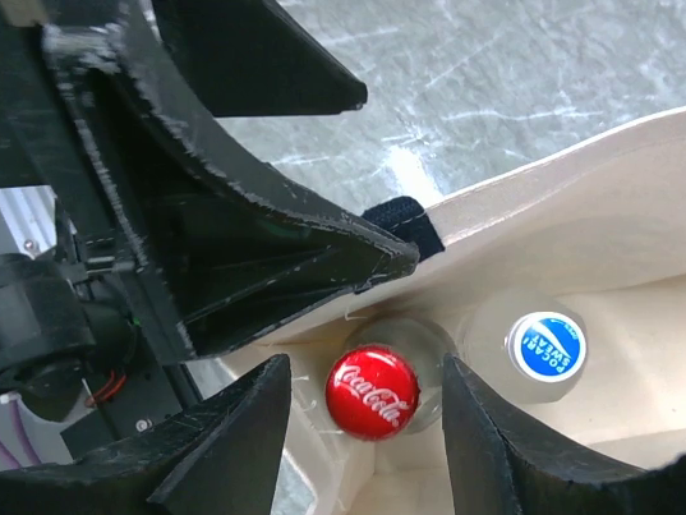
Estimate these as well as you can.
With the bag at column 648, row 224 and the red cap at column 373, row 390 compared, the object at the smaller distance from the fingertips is the red cap.
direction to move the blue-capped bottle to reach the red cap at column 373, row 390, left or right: left
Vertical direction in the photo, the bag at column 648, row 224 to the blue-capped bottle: down.
